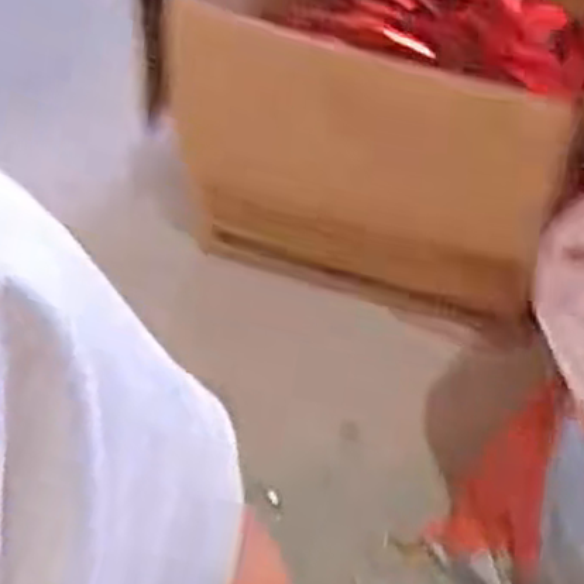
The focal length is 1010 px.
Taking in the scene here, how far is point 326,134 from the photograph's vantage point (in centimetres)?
99.5

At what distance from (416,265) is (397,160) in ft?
0.46

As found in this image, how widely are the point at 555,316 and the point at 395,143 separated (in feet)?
1.03

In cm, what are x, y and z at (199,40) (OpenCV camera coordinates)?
(-8.9, -24.3, 97.5)

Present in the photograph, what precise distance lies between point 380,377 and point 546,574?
0.33 metres

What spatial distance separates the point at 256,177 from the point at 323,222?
87 millimetres

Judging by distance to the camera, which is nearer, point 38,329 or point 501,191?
point 38,329

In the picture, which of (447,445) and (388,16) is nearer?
(447,445)

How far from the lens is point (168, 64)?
3.402 feet

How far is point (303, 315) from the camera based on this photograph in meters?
1.16

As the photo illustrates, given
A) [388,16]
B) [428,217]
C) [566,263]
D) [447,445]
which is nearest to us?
[566,263]

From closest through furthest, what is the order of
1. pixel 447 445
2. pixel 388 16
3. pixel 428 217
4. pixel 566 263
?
pixel 566 263 < pixel 428 217 < pixel 447 445 < pixel 388 16

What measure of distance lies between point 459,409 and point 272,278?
0.838 ft

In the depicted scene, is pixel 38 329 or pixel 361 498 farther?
pixel 361 498

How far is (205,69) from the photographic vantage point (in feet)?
3.30

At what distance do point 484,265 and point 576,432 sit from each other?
0.33 meters

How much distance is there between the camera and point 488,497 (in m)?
1.10

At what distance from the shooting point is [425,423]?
1129 millimetres

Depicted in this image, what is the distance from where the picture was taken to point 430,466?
1124 mm

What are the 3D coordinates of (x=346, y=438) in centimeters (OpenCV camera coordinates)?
(6.3, 16.1, 115.4)

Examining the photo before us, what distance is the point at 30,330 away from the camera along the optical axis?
0.668ft

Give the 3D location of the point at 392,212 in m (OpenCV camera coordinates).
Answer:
(0.103, -0.081, 1.032)

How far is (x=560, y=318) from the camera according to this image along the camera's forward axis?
70.4cm
